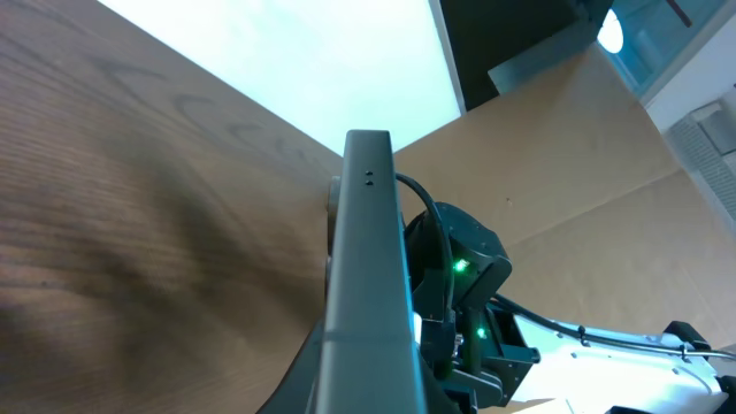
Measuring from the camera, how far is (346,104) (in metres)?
0.836

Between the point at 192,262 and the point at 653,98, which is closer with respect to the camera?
the point at 192,262

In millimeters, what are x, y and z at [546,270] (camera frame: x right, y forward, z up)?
(465, 984, -168)

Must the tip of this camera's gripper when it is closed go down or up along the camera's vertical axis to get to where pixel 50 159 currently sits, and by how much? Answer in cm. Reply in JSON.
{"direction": "up", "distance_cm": 7.1}

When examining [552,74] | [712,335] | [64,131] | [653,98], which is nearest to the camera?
[64,131]

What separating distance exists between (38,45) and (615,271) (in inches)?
44.59

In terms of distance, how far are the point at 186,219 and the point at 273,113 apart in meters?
0.408

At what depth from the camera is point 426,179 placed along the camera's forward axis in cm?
112.8

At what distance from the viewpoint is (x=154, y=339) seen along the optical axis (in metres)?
0.301

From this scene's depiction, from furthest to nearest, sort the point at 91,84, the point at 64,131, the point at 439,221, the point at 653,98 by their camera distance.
the point at 653,98 → the point at 91,84 → the point at 64,131 → the point at 439,221

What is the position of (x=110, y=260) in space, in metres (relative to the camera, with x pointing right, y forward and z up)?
(-0.208, 0.297, -0.043)

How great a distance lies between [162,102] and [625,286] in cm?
105.1

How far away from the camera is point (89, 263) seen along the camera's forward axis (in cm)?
28.0

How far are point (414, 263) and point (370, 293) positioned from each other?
168 millimetres

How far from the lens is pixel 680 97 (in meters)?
2.189

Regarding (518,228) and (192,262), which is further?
(518,228)

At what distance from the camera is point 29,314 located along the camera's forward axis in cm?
23.2

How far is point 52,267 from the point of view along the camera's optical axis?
0.255 meters

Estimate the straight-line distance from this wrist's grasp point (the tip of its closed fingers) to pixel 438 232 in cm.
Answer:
15.0

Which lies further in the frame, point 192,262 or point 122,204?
point 192,262

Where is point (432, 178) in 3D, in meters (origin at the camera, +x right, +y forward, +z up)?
(0.186, 1.121, 0.085)

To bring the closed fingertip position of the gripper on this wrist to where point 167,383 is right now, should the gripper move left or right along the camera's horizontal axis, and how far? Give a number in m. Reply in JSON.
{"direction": "left", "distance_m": 0.161}

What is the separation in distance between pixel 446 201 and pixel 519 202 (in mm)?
199

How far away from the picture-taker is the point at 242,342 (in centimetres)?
39.1

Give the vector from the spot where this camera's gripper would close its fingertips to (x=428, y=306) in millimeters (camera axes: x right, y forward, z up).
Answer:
(32, 107, -20)

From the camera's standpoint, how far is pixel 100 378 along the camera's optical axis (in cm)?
25.2

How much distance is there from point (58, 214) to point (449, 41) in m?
0.743
